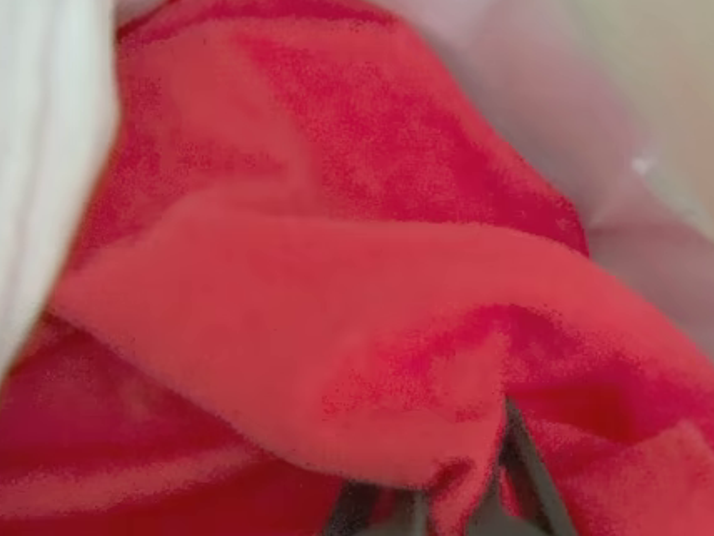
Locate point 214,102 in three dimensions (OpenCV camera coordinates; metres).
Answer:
(-0.019, -0.022, 0.111)

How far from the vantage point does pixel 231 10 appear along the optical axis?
0.119 m

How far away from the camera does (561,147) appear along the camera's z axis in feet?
0.385

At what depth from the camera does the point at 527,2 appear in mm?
107

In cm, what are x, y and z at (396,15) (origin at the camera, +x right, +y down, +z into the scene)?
(0.6, -3.6, 11.9)

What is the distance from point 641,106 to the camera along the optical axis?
0.106 metres

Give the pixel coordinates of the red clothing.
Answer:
[362, 301]

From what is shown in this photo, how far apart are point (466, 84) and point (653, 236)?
0.035 m

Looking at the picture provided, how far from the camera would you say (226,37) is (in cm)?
11.4

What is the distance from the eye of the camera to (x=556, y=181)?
0.120 meters

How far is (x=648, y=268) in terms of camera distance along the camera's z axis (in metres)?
0.119

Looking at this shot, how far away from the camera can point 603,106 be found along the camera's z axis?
11.0 cm
